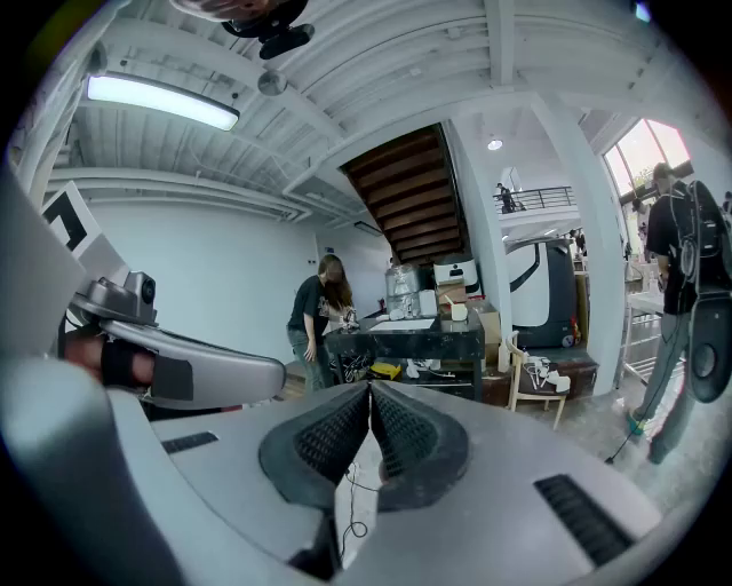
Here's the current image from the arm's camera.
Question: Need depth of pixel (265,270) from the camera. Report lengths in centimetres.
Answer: Maybe 249.0 cm.

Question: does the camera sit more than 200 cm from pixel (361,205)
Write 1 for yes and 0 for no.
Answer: 1

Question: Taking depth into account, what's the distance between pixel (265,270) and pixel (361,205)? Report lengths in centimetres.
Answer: approx 225.1 cm

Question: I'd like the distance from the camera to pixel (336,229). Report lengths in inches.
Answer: Estimated at 157.3 in.

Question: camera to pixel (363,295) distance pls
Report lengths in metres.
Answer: Pixel (363,295) sits about 4.672 m away.

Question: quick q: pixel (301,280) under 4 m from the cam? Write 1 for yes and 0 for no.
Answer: 1

